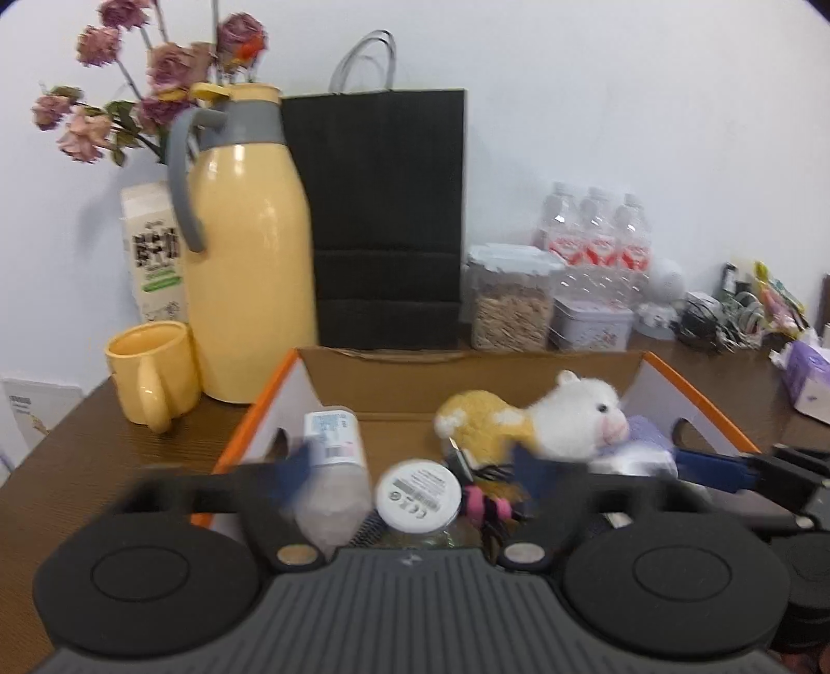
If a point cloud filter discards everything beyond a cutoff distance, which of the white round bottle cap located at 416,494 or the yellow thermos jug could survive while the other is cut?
the white round bottle cap
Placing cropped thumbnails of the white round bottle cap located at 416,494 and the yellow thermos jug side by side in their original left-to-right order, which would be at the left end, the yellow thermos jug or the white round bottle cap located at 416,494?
the yellow thermos jug
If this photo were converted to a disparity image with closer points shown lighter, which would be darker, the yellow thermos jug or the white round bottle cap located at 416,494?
the yellow thermos jug
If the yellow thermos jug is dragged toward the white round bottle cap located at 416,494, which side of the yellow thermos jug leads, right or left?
right
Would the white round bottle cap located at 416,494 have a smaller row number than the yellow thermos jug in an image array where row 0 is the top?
no
